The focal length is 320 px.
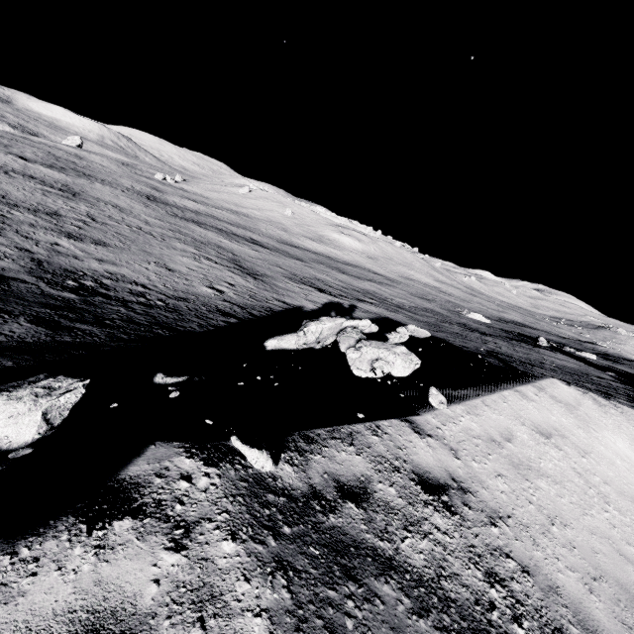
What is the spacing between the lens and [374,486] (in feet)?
11.9

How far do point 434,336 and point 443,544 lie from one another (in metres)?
30.6

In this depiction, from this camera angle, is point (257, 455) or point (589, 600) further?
point (589, 600)

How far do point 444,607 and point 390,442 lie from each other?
1.80 m

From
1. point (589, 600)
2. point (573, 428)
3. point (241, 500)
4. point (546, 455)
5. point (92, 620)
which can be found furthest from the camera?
point (573, 428)

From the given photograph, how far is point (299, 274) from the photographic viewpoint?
43.6 meters

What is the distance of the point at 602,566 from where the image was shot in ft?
14.2

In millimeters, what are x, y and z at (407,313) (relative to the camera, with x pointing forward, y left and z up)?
(43031, -12304, 471)

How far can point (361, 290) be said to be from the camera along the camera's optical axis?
48.9 metres

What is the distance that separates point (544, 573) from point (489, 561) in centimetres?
89

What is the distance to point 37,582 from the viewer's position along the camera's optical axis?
205cm

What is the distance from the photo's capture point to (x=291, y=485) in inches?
123

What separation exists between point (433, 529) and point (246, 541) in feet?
7.39

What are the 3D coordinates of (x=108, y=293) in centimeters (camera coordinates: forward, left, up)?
(1766, 1161, 130)

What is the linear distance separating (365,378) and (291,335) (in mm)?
2332

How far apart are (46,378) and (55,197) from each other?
4433cm

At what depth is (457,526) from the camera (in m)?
3.73

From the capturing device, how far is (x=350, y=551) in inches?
111

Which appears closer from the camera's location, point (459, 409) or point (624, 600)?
point (624, 600)

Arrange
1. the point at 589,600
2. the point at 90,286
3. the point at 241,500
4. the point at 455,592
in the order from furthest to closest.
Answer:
the point at 90,286 > the point at 589,600 > the point at 455,592 > the point at 241,500

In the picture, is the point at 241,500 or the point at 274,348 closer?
the point at 241,500

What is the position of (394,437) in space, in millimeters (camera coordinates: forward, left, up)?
(4547, -1115, -1726)

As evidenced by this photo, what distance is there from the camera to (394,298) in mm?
53156
